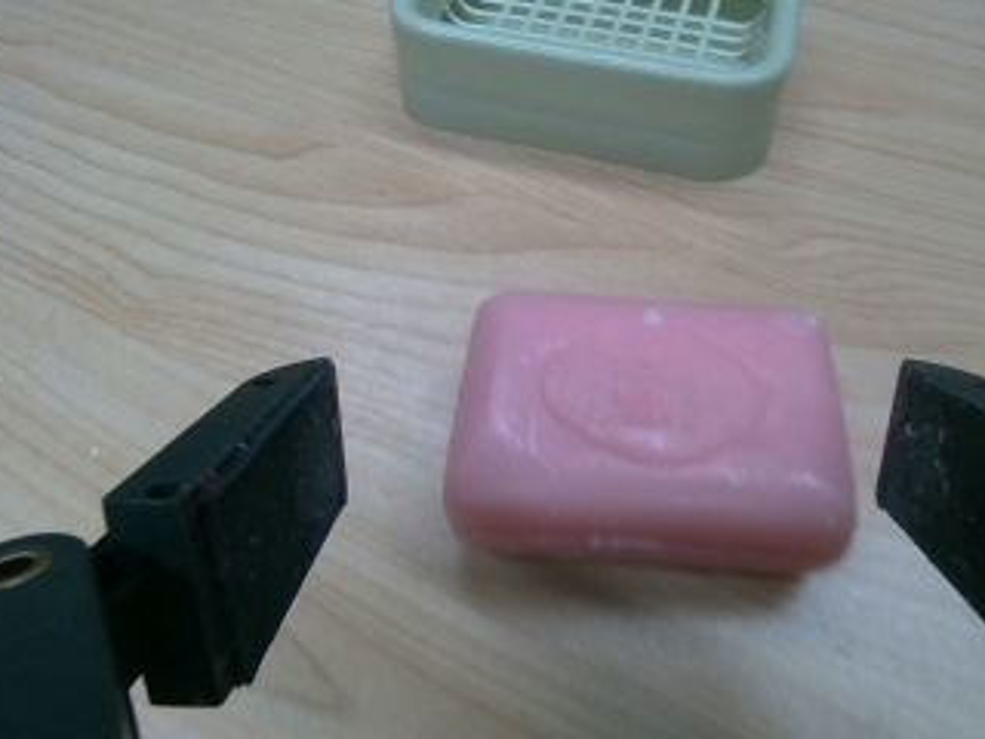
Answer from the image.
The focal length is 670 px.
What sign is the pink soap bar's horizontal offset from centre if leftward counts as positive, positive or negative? Negative.
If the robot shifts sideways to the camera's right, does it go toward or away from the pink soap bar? Toward.
